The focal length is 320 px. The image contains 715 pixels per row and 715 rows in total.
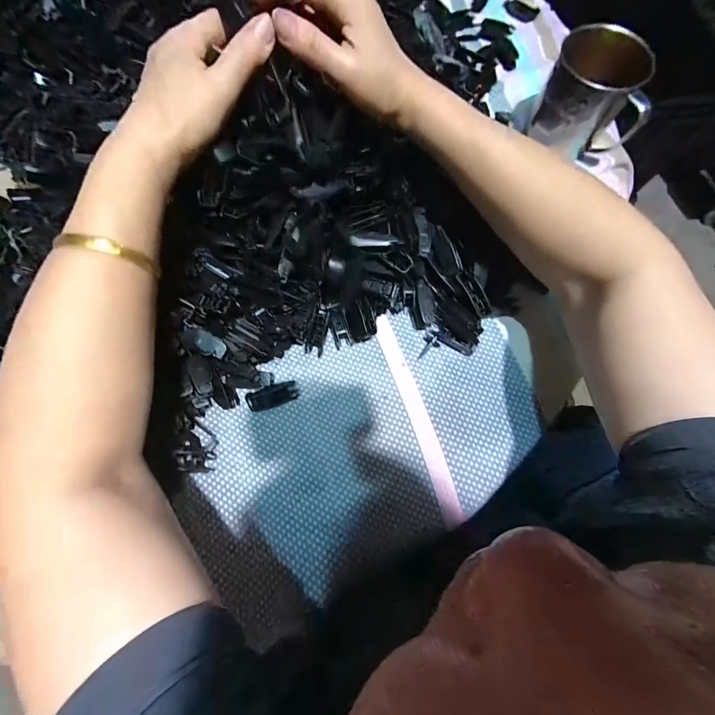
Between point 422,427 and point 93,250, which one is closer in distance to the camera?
point 93,250

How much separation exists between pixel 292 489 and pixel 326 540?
0.172 feet

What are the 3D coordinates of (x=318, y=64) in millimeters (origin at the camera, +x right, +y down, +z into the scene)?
(-27, -199, 218)

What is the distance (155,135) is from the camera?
7.68 inches

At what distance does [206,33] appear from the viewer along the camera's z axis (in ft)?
0.699

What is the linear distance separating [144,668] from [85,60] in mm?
533

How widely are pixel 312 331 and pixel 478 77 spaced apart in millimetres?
397

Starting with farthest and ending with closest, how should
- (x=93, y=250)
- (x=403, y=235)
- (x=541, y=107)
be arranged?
(x=541, y=107)
(x=403, y=235)
(x=93, y=250)

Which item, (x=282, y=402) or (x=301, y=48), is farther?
(x=282, y=402)

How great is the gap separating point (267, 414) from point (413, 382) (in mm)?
146

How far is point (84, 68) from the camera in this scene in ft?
1.128

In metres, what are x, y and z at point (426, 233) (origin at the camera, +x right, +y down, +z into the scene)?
(0.065, -0.117, 0.305)

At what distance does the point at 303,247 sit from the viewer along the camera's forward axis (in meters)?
0.285

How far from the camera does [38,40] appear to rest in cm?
35.7

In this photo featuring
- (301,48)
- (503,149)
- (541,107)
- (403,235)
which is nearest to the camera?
(301,48)

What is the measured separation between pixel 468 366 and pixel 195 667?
0.290 metres

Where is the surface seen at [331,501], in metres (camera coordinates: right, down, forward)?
(-0.024, 0.130, 0.290)

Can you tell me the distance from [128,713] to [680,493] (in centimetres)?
25.8

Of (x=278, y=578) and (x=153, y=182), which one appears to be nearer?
(x=153, y=182)

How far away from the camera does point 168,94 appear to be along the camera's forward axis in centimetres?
19.6

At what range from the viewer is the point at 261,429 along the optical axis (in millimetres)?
308

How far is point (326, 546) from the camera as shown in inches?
10.72

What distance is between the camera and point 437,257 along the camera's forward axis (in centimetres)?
31.1
